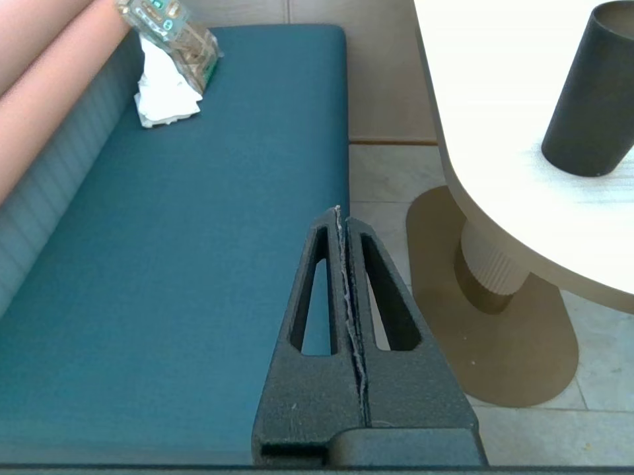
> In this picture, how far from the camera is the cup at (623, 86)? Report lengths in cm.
approximately 30.7 centimetres
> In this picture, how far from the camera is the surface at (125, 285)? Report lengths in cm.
approximately 64.4 centimetres
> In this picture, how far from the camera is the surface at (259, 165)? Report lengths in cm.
approximately 82.6 centimetres
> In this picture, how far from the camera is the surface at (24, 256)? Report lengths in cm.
approximately 67.3 centimetres
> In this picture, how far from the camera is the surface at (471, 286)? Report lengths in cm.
approximately 114.5 centimetres
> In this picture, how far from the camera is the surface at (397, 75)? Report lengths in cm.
approximately 147.7 centimetres
